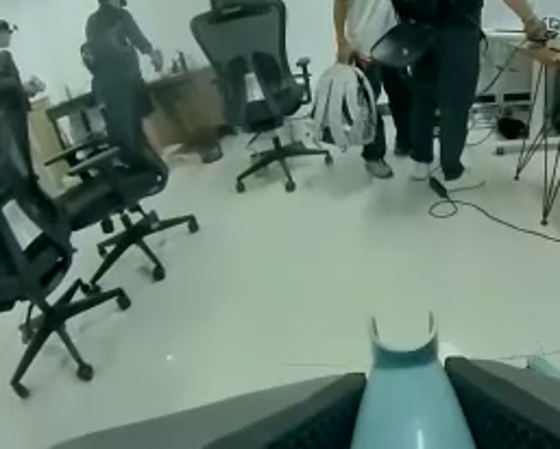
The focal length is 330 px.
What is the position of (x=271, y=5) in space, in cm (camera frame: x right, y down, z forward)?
(-11.0, -110.8, 153.5)

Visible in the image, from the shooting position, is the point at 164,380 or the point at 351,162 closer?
the point at 164,380

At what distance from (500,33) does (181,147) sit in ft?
9.537

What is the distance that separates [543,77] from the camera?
4.438 ft

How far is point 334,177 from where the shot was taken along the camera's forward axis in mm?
2009

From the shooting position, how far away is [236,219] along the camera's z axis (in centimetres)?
192.8

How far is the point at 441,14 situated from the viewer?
1.053 metres

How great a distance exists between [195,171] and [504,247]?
238.6cm

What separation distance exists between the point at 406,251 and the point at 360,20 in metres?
1.101

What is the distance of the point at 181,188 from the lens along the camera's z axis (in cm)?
255.2

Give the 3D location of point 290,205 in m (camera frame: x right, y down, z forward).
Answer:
(0.058, -0.103, 1.870)

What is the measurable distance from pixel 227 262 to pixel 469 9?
5.053ft

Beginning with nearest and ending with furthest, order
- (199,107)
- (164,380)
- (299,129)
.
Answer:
(164,380) < (299,129) < (199,107)

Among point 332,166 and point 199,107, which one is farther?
point 199,107

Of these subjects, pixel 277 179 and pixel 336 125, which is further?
pixel 277 179

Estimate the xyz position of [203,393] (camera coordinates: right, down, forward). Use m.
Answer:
(-0.268, 0.537, 1.056)

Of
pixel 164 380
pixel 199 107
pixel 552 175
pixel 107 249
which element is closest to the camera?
pixel 164 380

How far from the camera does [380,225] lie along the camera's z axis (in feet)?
4.850

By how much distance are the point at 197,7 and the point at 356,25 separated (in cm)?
205.1

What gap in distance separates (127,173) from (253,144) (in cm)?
82.4

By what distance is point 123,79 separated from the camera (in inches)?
59.83

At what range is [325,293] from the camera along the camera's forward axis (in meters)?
1.248

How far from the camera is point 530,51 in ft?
2.854
